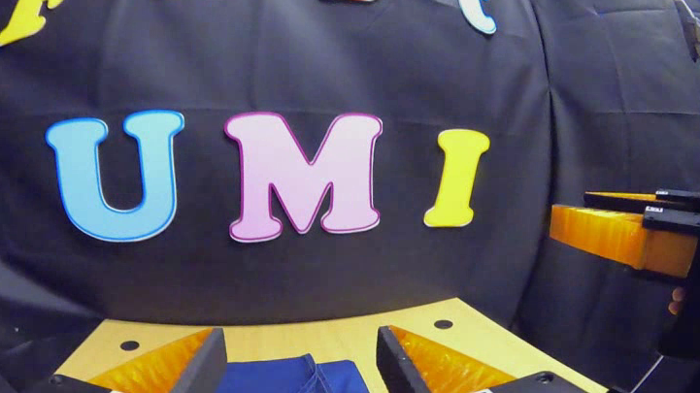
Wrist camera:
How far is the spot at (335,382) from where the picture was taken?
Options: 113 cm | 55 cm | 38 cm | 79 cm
55 cm
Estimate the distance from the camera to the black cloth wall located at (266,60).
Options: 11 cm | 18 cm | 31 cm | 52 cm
52 cm
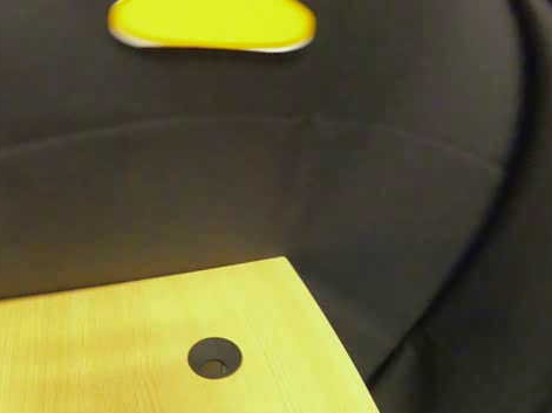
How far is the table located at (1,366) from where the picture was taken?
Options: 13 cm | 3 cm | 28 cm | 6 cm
28 cm
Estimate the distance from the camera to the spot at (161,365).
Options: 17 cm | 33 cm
33 cm
